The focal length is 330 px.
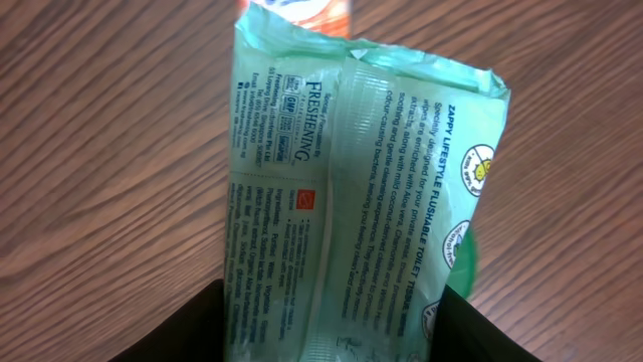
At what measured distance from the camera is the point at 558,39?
189 millimetres

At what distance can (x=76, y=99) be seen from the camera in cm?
17.7

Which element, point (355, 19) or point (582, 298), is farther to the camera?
point (582, 298)

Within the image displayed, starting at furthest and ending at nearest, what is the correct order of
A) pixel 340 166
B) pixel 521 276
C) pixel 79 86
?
pixel 521 276
pixel 79 86
pixel 340 166

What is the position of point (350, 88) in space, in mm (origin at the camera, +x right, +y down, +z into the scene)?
(6, -19, 68)

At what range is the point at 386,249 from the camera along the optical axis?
0.237ft

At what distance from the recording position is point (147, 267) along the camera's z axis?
0.635 ft

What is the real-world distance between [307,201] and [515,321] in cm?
21.4

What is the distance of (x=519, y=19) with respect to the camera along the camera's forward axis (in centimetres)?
18.6

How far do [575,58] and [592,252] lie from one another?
0.407 feet

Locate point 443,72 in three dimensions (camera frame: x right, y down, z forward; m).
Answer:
(0.026, -0.024, 0.071)

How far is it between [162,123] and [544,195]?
234mm

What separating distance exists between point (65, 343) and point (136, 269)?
0.065m

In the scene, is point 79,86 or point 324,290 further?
point 79,86

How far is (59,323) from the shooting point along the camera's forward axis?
0.195 meters

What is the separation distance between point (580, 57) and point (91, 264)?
1.031 ft

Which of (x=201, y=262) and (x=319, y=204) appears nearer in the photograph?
(x=319, y=204)

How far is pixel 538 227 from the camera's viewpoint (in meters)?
0.206

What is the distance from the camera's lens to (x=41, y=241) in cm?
18.7

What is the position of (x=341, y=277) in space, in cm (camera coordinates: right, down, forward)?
(0.4, 2.2, 7.5)

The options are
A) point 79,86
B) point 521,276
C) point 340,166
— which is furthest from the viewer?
point 521,276

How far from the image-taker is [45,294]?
0.192 metres

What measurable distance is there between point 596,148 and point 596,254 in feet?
0.231
